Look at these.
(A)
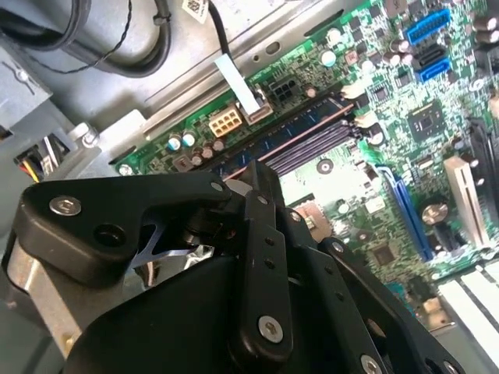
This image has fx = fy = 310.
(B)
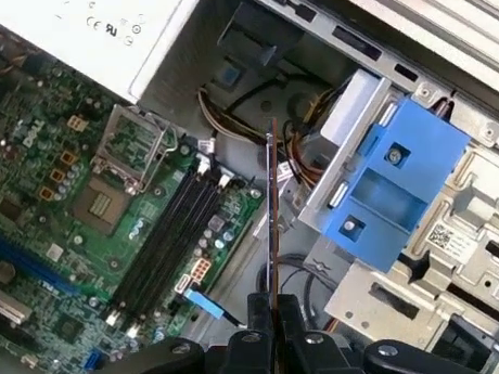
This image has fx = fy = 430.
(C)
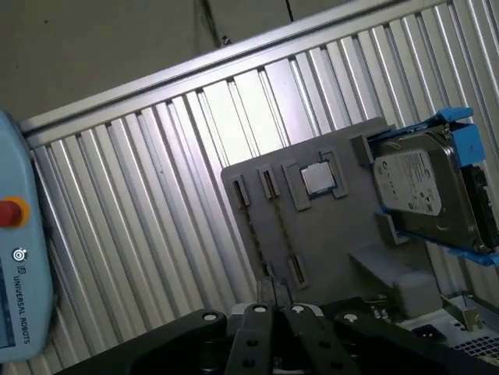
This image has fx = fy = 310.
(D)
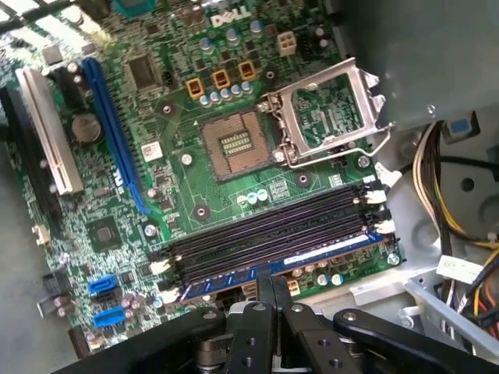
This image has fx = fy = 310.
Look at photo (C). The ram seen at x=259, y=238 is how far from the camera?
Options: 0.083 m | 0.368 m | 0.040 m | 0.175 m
0.368 m
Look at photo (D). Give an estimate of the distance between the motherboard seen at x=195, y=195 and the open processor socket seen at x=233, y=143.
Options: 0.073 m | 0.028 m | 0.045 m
0.045 m
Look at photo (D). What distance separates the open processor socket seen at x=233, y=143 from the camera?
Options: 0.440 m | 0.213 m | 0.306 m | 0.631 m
0.213 m
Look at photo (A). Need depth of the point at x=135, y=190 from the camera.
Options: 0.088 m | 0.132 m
0.088 m
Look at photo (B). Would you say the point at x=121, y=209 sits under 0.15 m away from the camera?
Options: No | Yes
No
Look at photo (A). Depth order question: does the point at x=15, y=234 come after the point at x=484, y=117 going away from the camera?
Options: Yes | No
No
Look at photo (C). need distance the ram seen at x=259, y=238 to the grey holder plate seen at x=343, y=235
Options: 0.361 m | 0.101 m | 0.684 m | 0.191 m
0.101 m
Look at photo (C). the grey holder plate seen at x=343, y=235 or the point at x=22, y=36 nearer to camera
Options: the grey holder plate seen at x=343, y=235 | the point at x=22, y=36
the grey holder plate seen at x=343, y=235
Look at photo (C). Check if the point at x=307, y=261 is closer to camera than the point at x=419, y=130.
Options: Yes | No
No
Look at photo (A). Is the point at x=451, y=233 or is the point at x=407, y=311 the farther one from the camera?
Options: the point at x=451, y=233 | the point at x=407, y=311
the point at x=451, y=233
